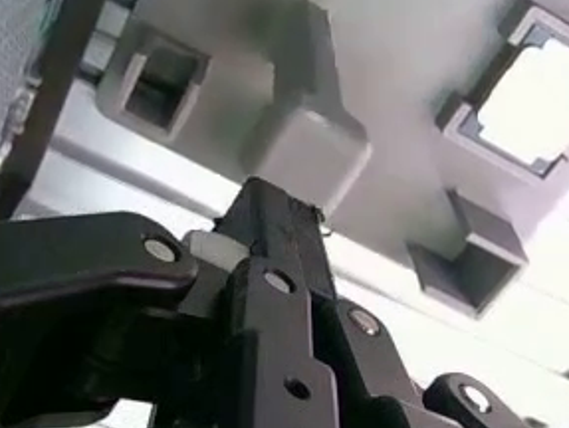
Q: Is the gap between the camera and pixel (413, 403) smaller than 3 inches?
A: No
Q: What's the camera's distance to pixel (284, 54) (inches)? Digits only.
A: 12.7
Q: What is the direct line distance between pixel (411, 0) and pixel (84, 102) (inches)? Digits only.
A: 6.0
